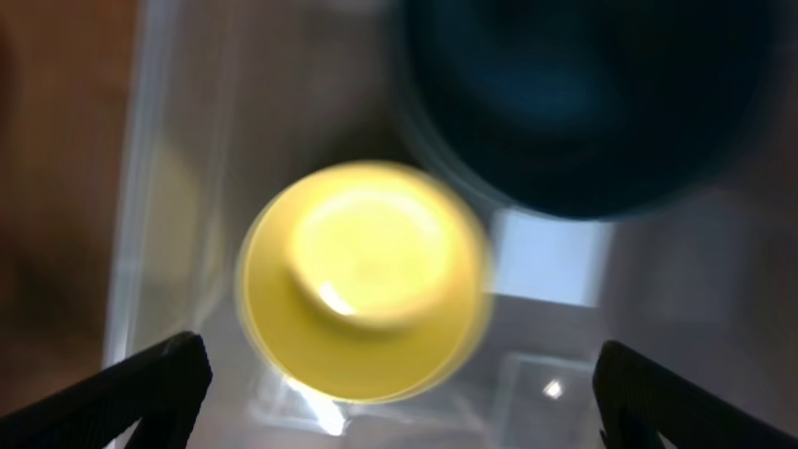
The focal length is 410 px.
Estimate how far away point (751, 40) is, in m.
0.17
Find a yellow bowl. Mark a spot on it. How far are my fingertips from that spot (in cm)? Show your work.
Where the fingertips would meet: at (394, 371), depth ≈ 9.5 cm
Yellow bowl: at (362, 276), depth ≈ 24.3 cm
Forward = object depth - fingertip depth = 24.3 - 9.5 = 14.8 cm
Right of the fingertips ≈ -2.0 cm
Down from the fingertips ≈ -0.3 cm
Total distance = sqrt(forward^2 + right^2 + down^2) = sqrt(14.8^2 + (-2.0)^2 + (-0.3)^2) = 14.9 cm
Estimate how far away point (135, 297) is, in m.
0.26
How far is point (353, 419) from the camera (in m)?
0.28
